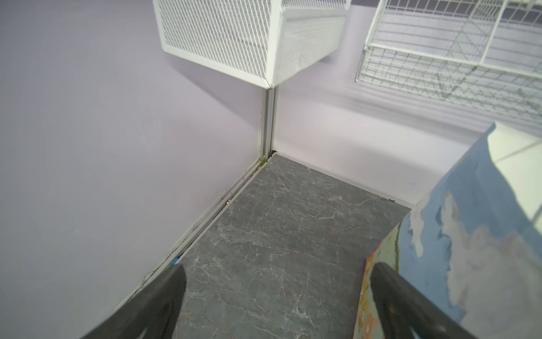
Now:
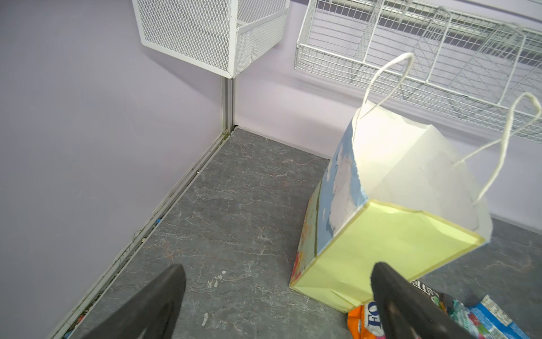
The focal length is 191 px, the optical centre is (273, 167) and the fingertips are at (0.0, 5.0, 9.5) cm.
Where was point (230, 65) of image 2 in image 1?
[268, 68]
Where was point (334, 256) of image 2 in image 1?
out of view
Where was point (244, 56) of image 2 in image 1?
[289, 59]
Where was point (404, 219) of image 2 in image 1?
out of view
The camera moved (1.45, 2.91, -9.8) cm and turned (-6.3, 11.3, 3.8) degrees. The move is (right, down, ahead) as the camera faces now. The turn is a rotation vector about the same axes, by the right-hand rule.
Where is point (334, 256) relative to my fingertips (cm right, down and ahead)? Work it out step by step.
In image 1: out of view, so can't triangulate
Depth by eye ≈ 23.6 cm
Right of the camera ≈ 7.6 cm
Down from the camera ≈ 10.3 cm
From the fingertips = (right, down, depth) - fingertips = (7.6, 10.3, 23.6) - (0.0, 5.0, 9.5) = (7.6, 5.3, 14.1) cm
Would the fingertips close on that exact spot? no
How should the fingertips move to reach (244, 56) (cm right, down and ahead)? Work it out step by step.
In image 1: (289, 59)
Lens distortion: small, but non-square pixels can throw off triangulation
Depth by eye ≈ 26.9 cm
Right of the camera ≈ -4.1 cm
Down from the camera ≈ -14.6 cm
From the fingertips = (right, down, depth) - fingertips = (-4.1, -14.6, 26.9) - (0.0, 5.0, 9.5) = (-4.1, -19.6, 17.4) cm
Would the fingertips close on that exact spot? no
